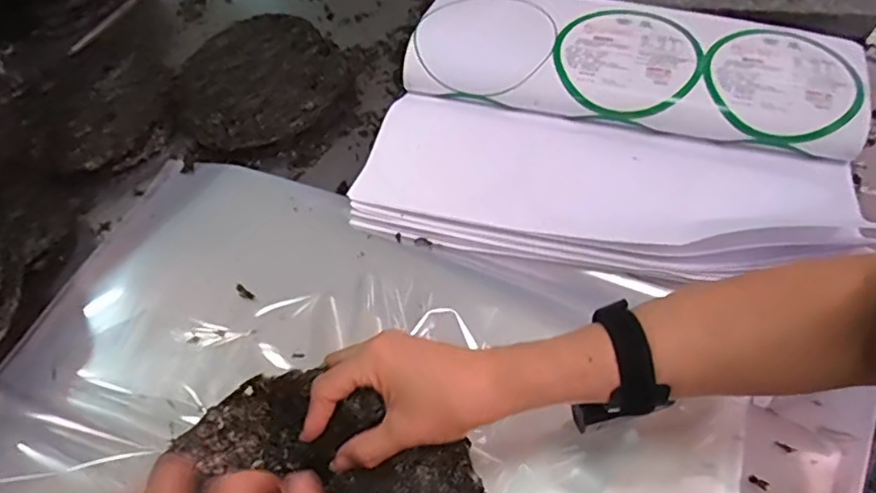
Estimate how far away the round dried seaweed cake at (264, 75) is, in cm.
71.6
